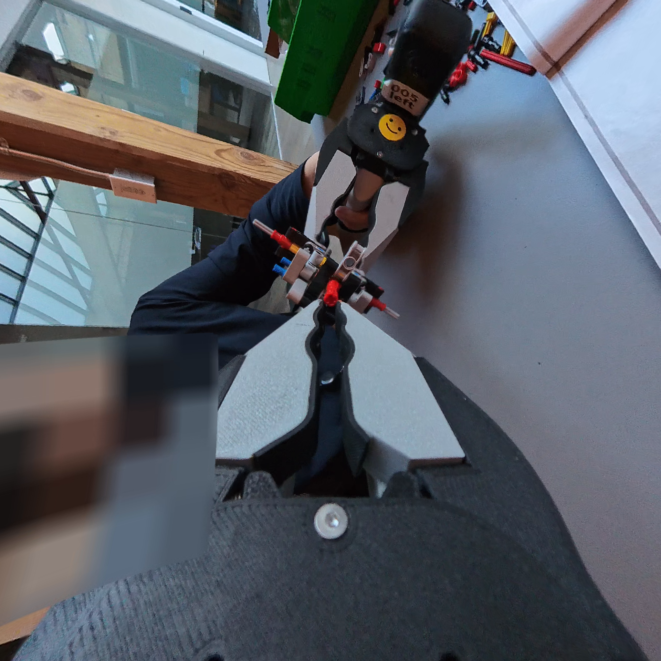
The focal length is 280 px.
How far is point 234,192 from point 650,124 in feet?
3.530

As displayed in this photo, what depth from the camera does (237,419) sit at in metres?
0.073

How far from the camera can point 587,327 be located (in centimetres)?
17.5

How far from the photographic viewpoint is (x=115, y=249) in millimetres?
3742

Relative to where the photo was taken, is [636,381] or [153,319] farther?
[153,319]

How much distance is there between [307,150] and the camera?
8.484ft

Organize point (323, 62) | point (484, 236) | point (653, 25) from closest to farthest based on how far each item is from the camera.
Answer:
point (653, 25) → point (484, 236) → point (323, 62)

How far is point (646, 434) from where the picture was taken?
0.497ft

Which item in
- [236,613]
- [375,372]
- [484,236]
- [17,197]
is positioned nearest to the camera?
[236,613]

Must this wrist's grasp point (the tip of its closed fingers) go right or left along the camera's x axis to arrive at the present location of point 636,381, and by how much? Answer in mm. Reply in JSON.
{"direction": "right", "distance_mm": 172}

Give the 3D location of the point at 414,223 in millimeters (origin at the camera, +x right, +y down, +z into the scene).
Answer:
(96, -122, 316)

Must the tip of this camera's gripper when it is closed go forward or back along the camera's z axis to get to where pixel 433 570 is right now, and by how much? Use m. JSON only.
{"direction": "back", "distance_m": 0.109}

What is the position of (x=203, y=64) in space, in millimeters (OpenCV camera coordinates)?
(-1695, -3558, 3706)

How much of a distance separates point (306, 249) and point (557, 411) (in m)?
0.199

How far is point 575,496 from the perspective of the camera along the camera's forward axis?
0.178 meters

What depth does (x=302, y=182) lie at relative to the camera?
388 millimetres

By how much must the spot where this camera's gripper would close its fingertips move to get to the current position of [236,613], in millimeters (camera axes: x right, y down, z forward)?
(-13, 55, -113)

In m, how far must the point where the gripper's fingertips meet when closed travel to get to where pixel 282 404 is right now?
0.084

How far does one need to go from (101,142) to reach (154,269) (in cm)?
350.5

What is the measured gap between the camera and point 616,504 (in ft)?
0.528

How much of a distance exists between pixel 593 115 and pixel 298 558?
0.273 meters

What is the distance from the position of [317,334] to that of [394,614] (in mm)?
81

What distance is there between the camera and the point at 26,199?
3482 mm

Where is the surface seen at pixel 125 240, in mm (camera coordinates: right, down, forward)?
(-2816, -1230, 3803)

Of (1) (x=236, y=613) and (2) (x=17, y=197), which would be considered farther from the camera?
(2) (x=17, y=197)

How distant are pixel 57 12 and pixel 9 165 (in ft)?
14.387

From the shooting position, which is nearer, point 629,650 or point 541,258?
point 629,650
